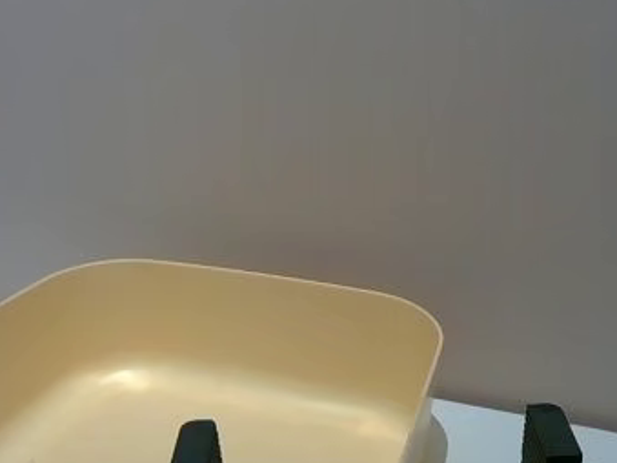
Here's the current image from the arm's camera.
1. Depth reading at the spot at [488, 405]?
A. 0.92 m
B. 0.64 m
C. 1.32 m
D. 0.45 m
D
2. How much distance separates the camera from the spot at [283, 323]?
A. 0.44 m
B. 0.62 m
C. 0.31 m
A
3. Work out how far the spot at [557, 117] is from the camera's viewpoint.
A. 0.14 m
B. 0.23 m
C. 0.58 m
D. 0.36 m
D
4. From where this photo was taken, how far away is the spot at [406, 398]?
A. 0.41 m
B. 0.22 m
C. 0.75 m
A
